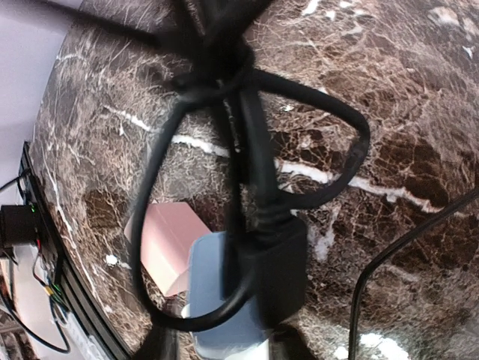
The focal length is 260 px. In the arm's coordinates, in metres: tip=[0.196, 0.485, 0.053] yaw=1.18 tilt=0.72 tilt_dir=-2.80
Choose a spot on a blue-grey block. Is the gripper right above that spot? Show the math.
Blue-grey block: pixel (213, 300)
Going straight down, the gripper lands at: (233, 310)
Gap right in the picture ≈ -0.004 m
Gap up in the picture ≈ 0.007 m
Picture right, in the arm's axes = (cos(yaw), sin(yaw)) = (cos(1.18), sin(1.18)) = (0.381, 0.925)
Picture up, in the arm's axes = (-sin(yaw), cos(yaw)) = (-0.925, 0.381)
Move = gap right · picture right + gap up · picture up = -0.004 · (0.381, 0.925) + 0.007 · (-0.925, 0.381) = (-0.008, -0.001) m
Goal = tip + move = (0.196, 0.485) + (-0.008, -0.001) = (0.188, 0.484) m
Length of the move = √((-0.008)² + (-0.001)²) = 0.008 m
Lined up (within 0.02 m)? 0.008 < 0.02, so yes
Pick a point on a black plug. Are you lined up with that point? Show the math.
Black plug: pixel (279, 270)
Going straight down, the gripper lands at: (233, 310)
Gap right in the picture ≈ 0.019 m
Gap up in the picture ≈ 0.020 m
Picture right, in the arm's axes = (cos(yaw), sin(yaw)) = (cos(1.18), sin(1.18)) = (0.381, 0.925)
Picture up, in the arm's axes = (-sin(yaw), cos(yaw)) = (-0.925, 0.381)
Move = gap right · picture right + gap up · picture up = 0.019 · (0.381, 0.925) + 0.020 · (-0.925, 0.381) = (-0.011, 0.025) m
Goal = tip + move = (0.196, 0.485) + (-0.011, 0.025) = (0.185, 0.510) m
Length of the move = √((-0.011)² + 0.025²) = 0.027 m
Lined up (within 0.02 m)? 0.027 ≥ 0.02, so no
